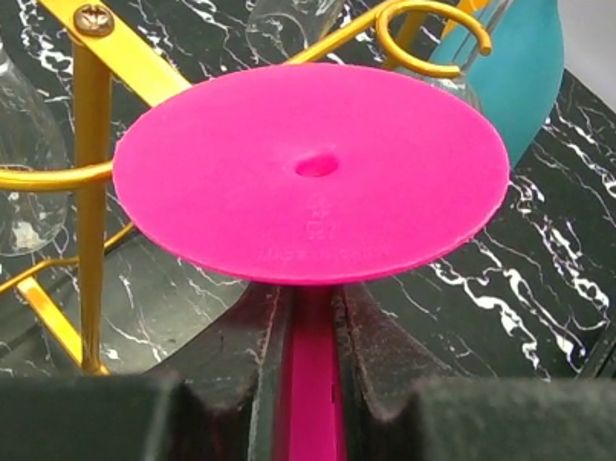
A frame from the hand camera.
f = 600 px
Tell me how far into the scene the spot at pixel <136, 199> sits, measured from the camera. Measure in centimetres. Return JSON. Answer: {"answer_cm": 10.6}
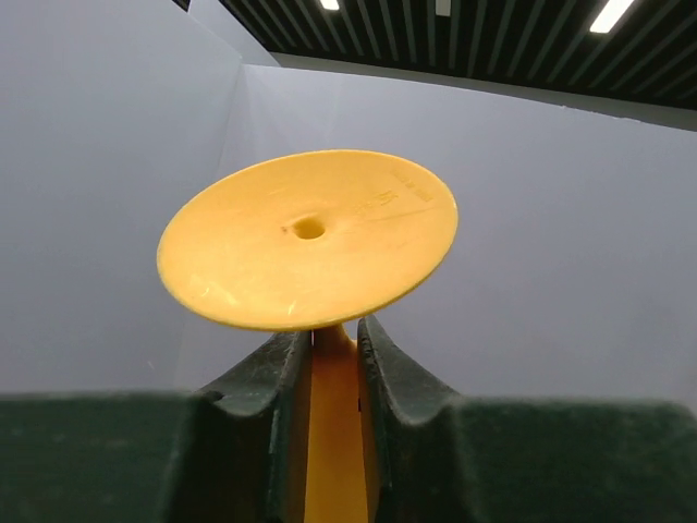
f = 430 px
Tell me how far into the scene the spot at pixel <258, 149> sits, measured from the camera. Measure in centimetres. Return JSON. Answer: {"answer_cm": 88.3}
